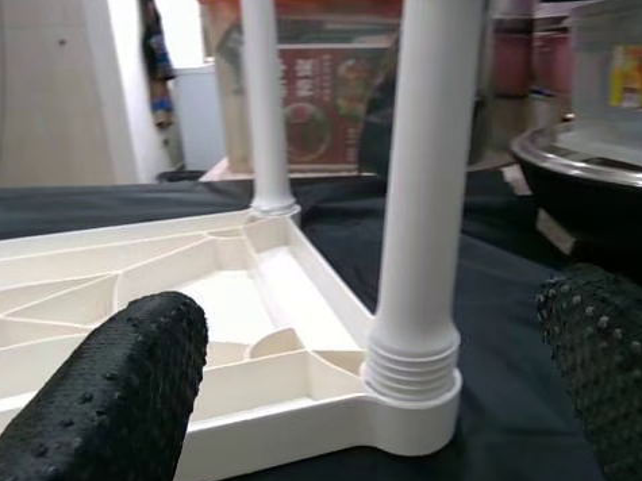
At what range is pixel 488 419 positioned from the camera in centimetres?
28.9

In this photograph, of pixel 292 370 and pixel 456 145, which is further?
pixel 292 370

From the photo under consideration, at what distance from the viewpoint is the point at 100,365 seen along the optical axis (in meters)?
0.071

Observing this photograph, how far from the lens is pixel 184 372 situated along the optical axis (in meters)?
0.088

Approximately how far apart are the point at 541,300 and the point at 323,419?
18.6cm

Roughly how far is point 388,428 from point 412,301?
6.7cm

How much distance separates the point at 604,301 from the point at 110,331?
0.073m

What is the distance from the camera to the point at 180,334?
8.8cm

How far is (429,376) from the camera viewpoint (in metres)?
0.253

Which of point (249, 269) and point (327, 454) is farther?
point (249, 269)

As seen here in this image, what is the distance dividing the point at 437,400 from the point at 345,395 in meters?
0.049

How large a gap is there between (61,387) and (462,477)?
0.232m

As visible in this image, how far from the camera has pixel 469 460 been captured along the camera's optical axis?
264 millimetres

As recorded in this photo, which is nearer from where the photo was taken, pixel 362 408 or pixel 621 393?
pixel 621 393

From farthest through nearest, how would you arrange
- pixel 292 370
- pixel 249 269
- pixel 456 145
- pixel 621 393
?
pixel 249 269, pixel 292 370, pixel 456 145, pixel 621 393

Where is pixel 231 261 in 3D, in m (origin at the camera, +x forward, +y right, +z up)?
(0.481, -0.078, -0.019)

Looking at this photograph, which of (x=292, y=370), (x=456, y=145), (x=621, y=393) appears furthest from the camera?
(x=292, y=370)

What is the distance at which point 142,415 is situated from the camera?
7.1 cm

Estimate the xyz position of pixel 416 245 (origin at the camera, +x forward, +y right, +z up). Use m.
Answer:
(0.234, 0.042, -0.002)

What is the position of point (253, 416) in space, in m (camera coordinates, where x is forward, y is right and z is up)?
(0.252, -0.031, -0.082)

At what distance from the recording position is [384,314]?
9.98 inches

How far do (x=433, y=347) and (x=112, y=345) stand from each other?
0.197 m

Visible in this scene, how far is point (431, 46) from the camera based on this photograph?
0.198 m
